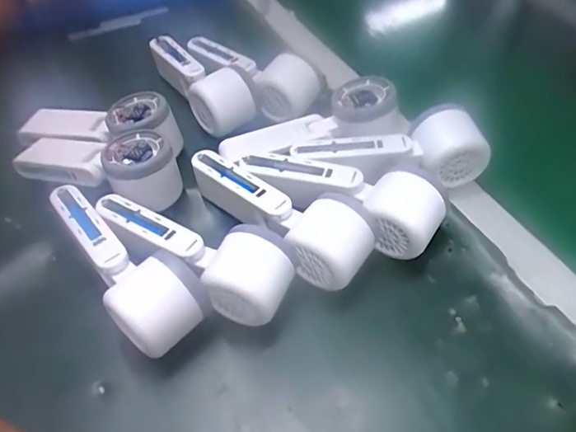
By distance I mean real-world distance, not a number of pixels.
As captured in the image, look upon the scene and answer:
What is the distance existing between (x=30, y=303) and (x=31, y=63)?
0.234 meters

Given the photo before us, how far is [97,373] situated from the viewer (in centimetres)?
34.7

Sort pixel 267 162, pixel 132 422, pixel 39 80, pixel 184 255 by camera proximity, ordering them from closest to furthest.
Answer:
pixel 132 422 < pixel 184 255 < pixel 267 162 < pixel 39 80

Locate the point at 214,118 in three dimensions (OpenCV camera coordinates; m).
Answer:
(-0.071, -0.094, 0.476)

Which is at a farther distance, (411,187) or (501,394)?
(411,187)

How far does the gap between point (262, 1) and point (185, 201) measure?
360 mm

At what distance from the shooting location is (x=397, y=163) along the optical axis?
1.330ft

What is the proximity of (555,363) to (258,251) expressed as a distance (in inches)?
8.57

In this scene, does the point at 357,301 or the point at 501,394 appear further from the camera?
the point at 357,301

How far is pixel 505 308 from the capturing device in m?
0.365

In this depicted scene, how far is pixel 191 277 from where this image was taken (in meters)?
0.347

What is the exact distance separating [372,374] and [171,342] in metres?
0.141

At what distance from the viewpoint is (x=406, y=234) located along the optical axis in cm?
36.6

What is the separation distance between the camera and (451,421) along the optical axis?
322 millimetres

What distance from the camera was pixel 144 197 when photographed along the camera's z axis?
0.431m

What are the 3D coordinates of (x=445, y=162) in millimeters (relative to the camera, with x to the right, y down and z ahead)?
(130, -45, 407)

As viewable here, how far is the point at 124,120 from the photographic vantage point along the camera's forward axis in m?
0.437

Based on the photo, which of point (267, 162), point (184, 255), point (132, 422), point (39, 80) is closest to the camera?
point (132, 422)

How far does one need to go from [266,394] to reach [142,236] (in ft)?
0.487

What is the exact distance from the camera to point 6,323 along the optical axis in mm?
381

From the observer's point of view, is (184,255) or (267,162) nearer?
(184,255)

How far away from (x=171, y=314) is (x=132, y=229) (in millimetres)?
79

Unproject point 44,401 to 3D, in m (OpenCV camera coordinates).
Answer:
(-0.164, 0.125, 0.332)
